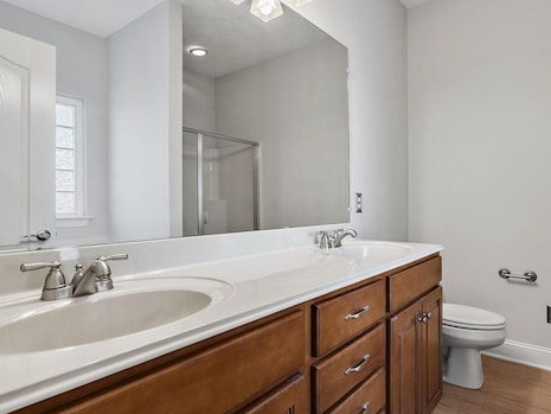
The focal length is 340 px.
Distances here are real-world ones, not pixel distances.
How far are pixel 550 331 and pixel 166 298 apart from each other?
7.83 ft

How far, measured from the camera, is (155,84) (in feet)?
3.65

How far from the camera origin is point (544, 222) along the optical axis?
2.01 metres

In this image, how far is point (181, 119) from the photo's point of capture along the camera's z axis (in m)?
1.19

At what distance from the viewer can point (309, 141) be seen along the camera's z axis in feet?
5.71

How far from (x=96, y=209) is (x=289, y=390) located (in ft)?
2.29

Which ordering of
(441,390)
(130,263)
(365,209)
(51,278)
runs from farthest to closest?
(365,209), (441,390), (130,263), (51,278)

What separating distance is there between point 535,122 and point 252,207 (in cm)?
197

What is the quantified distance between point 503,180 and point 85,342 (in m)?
2.47

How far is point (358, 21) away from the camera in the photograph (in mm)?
2072

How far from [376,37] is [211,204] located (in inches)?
69.6

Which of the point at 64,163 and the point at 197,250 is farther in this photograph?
the point at 197,250

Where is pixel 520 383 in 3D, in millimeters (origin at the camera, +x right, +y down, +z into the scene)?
(1449, 1042, 1833)

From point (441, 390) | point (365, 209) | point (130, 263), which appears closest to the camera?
point (130, 263)

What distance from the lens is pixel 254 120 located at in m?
1.45

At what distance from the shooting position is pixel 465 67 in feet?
7.69

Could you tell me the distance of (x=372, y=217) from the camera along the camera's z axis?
2.17 meters

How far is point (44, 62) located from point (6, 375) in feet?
2.52

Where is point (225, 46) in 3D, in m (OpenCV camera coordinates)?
(-0.19, -0.62, 1.34)

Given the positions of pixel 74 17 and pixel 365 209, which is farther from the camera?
pixel 365 209

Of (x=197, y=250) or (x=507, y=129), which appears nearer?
(x=197, y=250)

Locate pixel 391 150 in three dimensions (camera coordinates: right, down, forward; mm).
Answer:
(866, -420, 2414)

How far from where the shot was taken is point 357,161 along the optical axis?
6.71ft
